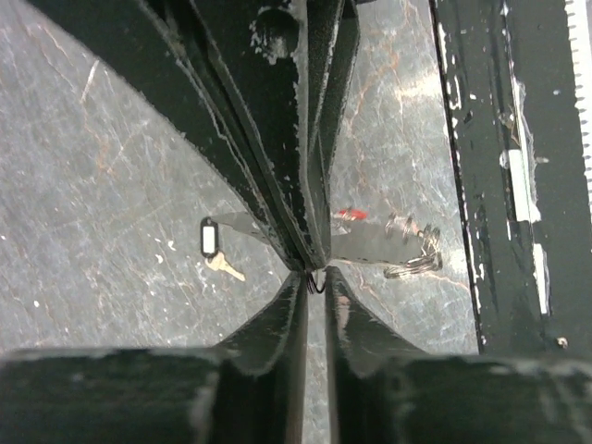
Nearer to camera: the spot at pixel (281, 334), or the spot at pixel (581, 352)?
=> the spot at pixel (281, 334)
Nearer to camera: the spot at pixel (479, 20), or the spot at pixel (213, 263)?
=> the spot at pixel (479, 20)
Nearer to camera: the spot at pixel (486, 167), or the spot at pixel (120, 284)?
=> the spot at pixel (486, 167)
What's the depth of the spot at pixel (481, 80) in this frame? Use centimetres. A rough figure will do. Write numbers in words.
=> thirty-seven centimetres
